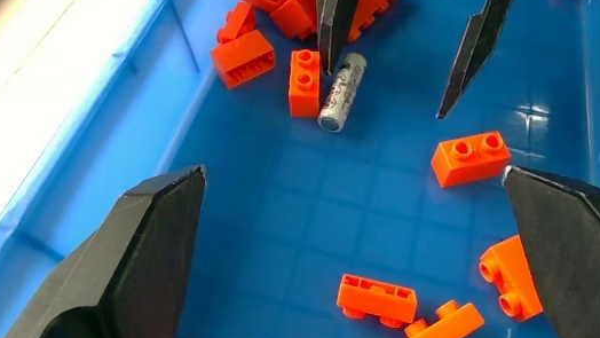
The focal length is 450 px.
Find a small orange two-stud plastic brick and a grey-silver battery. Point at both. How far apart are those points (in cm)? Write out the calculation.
Small orange two-stud plastic brick: at (504, 264), depth ≈ 17.8 cm
Grey-silver battery: at (333, 115), depth ≈ 21.8 cm
Difference in the image plane ≈ 9.1 cm
Depth difference = 21.8 - 17.8 = 4.0 cm
Distance = √(difference in the image plane² + depth difference²) = √(9.1² + 4.0²) = 9.9 cm
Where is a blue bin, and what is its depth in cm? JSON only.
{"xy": [579, 86], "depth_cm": 24.3}
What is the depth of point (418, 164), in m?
0.220
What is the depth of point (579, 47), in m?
0.257
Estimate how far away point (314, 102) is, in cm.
22.3
